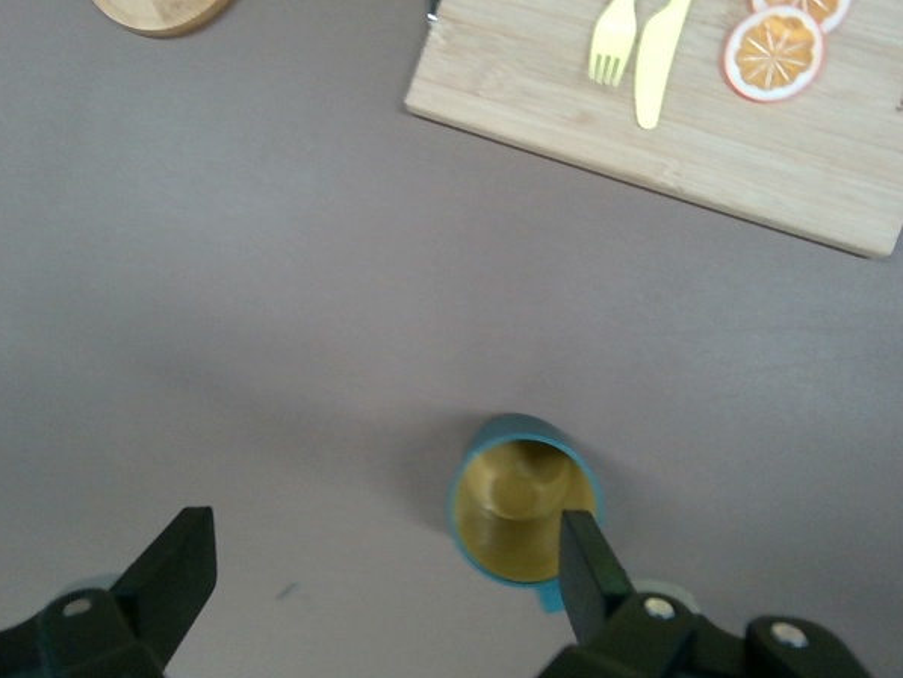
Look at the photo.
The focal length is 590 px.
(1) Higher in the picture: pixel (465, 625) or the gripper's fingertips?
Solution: In the picture, the gripper's fingertips appear higher than pixel (465, 625).
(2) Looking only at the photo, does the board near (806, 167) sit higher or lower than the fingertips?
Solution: The board near (806, 167) is higher in the photo.
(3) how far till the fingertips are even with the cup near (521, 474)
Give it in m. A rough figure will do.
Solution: Roughly 0.23 m.
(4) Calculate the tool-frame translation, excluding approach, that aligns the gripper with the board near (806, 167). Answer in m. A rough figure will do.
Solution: Move 0.25 m right and 0.14 m up.
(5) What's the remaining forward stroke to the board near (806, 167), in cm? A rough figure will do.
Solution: Something like 22 cm.
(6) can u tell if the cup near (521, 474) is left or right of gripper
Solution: Easy: right.
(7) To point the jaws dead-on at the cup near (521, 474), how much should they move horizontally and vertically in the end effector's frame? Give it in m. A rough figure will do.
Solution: It's 0.08 m right and 0.06 m down.
